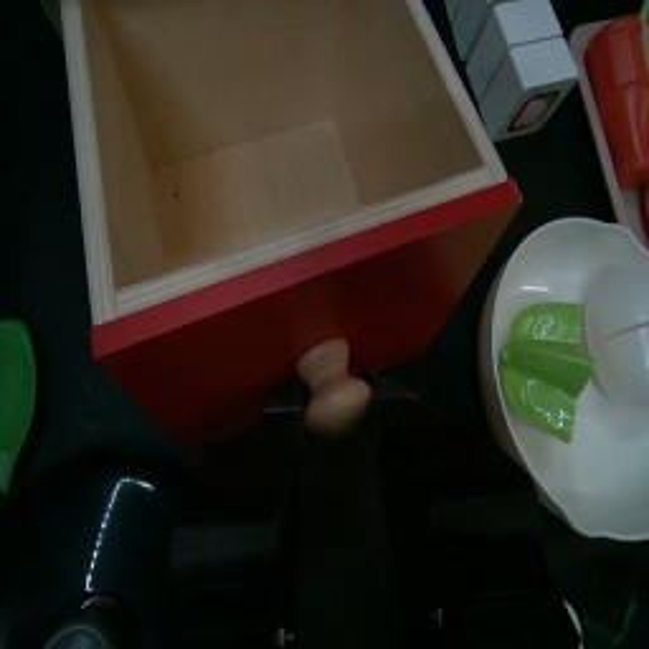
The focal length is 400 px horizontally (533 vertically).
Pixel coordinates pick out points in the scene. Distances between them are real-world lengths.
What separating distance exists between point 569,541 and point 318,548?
0.414ft

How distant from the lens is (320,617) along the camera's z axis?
0.568 feet

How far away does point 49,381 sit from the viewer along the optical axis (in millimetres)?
178

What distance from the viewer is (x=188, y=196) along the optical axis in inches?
7.92

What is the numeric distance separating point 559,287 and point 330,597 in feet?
0.565

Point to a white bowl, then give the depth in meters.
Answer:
[607, 455], 0.204 meters

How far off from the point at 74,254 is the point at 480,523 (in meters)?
0.199

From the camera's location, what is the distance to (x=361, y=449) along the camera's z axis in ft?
0.625

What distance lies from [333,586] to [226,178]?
15.7cm

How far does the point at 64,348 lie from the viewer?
0.182 m

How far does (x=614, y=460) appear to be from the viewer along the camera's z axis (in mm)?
203

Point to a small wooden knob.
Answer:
(333, 381)

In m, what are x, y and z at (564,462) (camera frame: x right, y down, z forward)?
(0.122, 0.052, 0.201)

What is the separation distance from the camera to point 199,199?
20.1cm

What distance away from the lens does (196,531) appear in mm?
71

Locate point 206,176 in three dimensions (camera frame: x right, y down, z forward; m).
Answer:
(-0.061, -0.059, 0.205)
